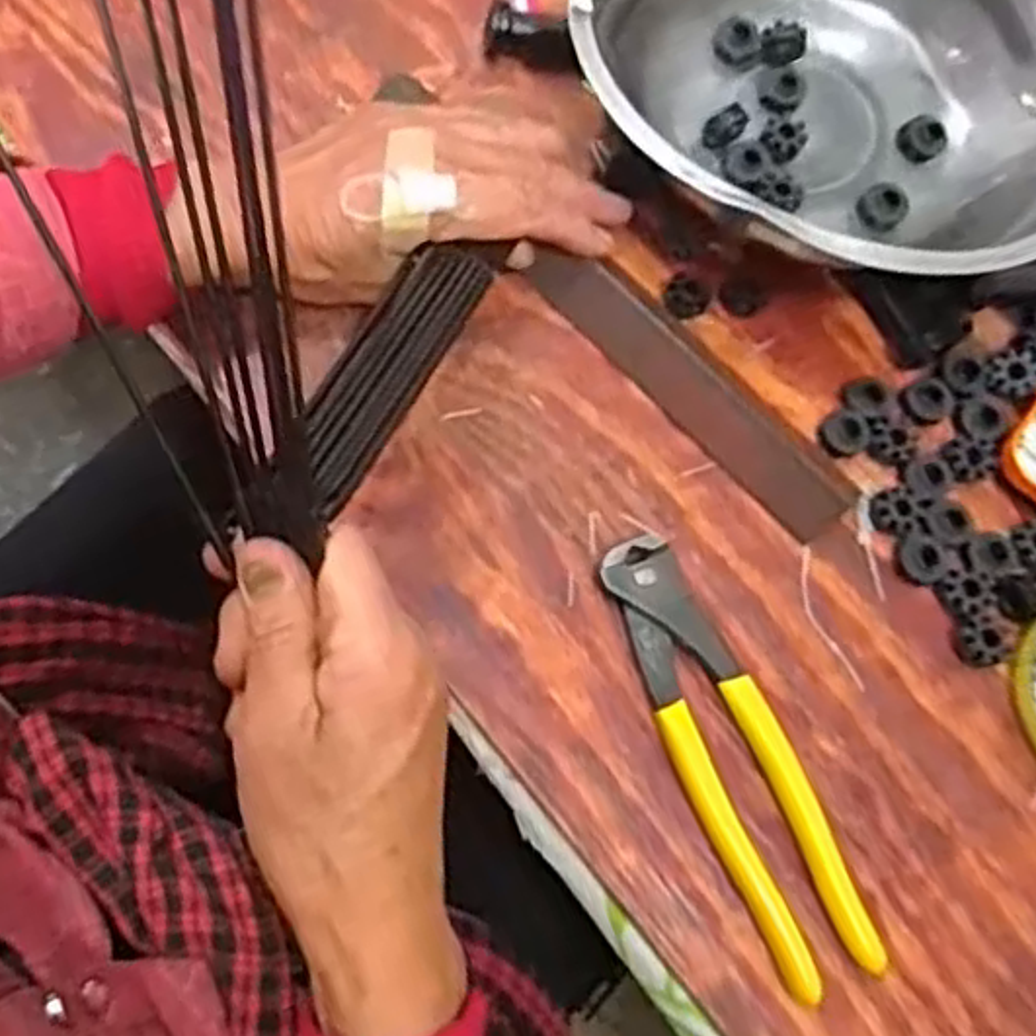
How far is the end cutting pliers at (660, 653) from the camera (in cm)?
41.5
